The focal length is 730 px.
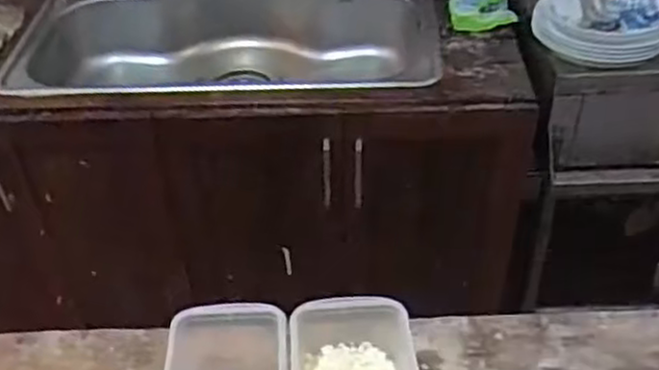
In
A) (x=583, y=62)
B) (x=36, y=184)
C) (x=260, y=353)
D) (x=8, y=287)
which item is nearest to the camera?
(x=260, y=353)

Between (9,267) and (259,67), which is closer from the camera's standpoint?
(9,267)

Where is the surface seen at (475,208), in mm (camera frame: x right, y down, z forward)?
(266, 43, 1361)

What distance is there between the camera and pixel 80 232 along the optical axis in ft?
4.781

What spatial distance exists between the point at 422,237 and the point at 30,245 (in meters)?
0.797

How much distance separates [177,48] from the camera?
65.87 inches

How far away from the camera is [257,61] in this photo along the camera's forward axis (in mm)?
1661

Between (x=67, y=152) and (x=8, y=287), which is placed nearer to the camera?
(x=67, y=152)

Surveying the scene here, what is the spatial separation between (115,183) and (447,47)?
67.1 centimetres

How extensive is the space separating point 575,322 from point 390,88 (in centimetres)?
64.5

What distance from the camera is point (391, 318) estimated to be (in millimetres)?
671

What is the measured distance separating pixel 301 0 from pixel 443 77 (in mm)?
432

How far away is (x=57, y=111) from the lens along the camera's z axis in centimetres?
129.7

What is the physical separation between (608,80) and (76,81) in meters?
1.093

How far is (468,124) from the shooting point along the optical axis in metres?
1.252

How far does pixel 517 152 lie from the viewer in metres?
1.301

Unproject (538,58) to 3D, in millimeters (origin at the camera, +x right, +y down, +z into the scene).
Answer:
(352, -215, 1277)

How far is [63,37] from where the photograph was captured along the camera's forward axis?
158.1 centimetres

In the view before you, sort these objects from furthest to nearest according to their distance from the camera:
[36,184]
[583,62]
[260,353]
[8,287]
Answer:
[8,287]
[36,184]
[583,62]
[260,353]

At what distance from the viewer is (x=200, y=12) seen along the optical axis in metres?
1.630

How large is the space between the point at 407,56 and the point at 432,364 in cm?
87.2

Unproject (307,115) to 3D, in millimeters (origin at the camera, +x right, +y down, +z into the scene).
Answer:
(-39, -121, 1286)
